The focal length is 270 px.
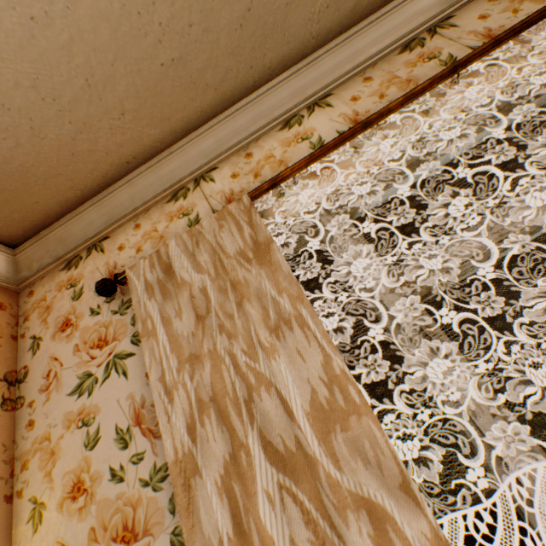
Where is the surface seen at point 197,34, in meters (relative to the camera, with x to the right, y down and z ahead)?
(-0.37, -1.17, 1.34)

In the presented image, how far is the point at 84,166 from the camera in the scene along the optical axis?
5.20ft

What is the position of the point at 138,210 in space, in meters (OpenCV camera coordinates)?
(-0.83, -0.39, 1.69)

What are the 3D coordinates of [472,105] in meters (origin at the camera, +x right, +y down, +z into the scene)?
(0.96, -0.80, 1.31)

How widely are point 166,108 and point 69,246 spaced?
1.05m

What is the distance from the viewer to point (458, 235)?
3.86 ft

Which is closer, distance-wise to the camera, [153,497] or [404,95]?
[153,497]

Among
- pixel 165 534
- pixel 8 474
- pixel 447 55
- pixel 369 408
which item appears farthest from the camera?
pixel 447 55

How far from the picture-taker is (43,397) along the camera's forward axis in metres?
1.39

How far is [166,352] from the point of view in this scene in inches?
45.4

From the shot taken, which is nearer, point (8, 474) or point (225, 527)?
point (225, 527)

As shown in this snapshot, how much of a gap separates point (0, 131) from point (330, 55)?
179cm

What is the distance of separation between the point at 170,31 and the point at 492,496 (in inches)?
642

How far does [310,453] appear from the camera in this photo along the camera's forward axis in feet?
2.82

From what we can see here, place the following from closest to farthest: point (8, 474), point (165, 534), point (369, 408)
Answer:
point (369, 408) → point (165, 534) → point (8, 474)

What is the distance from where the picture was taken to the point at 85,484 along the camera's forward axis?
1.15 meters

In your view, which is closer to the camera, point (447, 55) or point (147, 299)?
point (147, 299)

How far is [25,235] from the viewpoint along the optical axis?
1747 millimetres

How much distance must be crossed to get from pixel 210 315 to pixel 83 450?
84 centimetres

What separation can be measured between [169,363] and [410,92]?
1.65 metres

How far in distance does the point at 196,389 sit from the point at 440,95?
1804 millimetres

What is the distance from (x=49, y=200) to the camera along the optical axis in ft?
5.41

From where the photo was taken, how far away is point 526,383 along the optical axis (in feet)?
84.0
